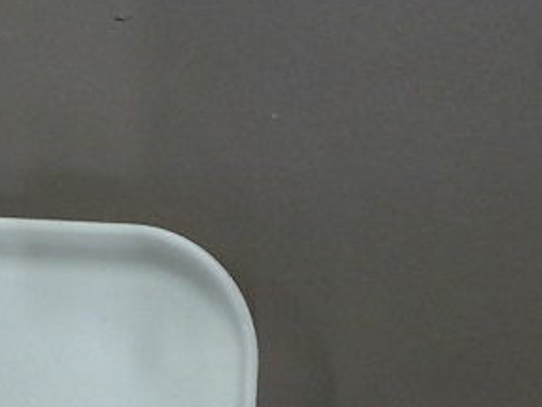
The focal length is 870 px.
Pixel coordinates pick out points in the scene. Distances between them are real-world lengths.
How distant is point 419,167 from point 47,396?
4.80 inches

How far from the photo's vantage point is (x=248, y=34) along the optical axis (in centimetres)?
24.0

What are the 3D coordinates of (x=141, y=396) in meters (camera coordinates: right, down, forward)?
(-0.036, 0.053, 0.245)

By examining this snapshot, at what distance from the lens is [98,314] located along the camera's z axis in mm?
246

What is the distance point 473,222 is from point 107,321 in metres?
0.105

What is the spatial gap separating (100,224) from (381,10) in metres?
0.099

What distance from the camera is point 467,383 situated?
233 mm

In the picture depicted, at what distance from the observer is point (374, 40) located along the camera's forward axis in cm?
23.5

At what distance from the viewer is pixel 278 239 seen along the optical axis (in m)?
0.240

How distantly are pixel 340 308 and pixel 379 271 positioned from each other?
0.049ft

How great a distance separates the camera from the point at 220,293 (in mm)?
238

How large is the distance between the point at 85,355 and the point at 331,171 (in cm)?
8.6

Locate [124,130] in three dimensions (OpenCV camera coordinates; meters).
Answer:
(-0.041, -0.021, 0.245)

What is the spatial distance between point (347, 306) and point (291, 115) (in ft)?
0.179

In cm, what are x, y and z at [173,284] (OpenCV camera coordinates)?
(-2.7, 2.2, 24.2)

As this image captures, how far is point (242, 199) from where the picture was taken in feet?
0.790

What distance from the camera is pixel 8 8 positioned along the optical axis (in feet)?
0.820

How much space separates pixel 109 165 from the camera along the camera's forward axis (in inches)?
9.70
